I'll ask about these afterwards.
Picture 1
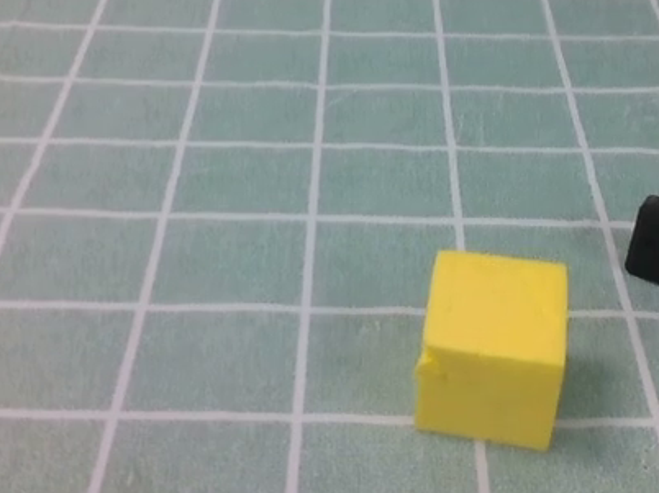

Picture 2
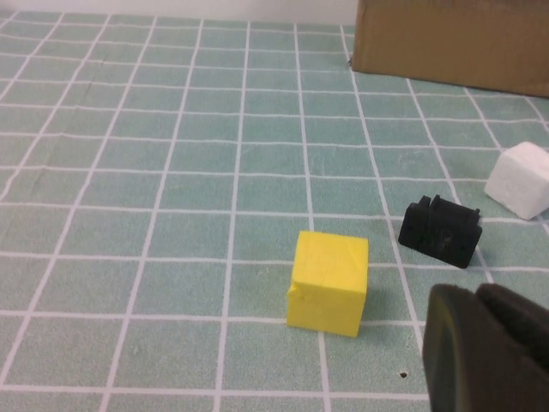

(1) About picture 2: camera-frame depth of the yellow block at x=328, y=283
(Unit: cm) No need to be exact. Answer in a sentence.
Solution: The camera depth at the yellow block at x=328, y=283 is 24 centimeters.
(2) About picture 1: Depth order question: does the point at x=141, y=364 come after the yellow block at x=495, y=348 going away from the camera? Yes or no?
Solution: yes
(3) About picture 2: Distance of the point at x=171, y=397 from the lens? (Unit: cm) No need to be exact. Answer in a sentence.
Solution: From the lens, the point at x=171, y=397 is about 23 centimeters away.
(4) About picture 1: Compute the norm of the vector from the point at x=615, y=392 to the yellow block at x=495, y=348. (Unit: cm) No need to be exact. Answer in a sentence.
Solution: Taking depth into account, the point at x=615, y=392 and the yellow block at x=495, y=348 are 5 centimeters apart.
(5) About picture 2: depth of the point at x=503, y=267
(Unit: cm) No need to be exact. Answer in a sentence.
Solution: The point at x=503, y=267 appears at a camera distance of 30 centimeters.
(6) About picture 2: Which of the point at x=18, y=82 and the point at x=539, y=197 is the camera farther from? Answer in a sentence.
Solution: For the point at x=18, y=82 versus the point at x=539, y=197, the deeper object is the point at x=18, y=82.
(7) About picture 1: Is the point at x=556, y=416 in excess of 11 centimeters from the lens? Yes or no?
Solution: yes
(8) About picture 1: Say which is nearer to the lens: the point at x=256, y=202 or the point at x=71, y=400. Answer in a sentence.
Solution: Checking the point at x=256, y=202 against the point at x=71, y=400, the one with less depth is the point at x=71, y=400.
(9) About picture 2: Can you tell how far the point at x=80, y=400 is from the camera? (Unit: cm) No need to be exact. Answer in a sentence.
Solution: In camera coordinates, the point at x=80, y=400 has a depth of 23 centimeters.
